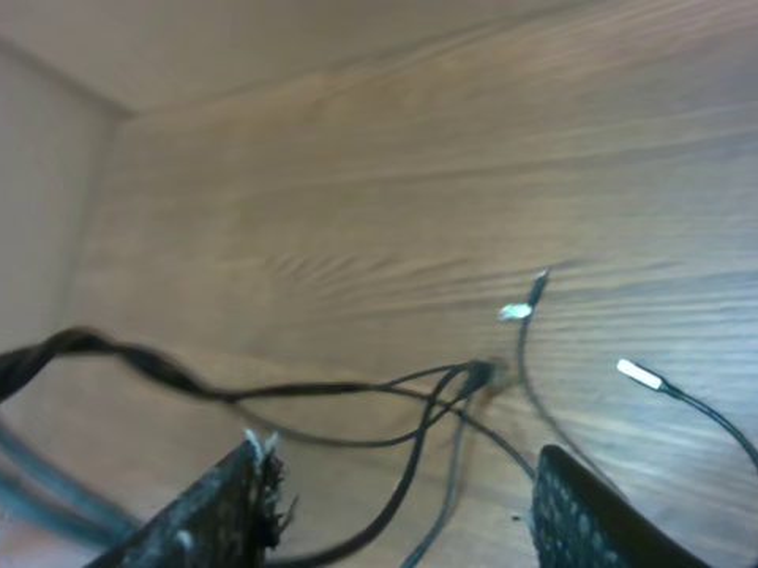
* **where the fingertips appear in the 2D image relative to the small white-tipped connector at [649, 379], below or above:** Below
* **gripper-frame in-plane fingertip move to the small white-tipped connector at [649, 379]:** Right: 7 inches, down: 6 inches
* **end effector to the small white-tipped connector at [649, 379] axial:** 9 inches
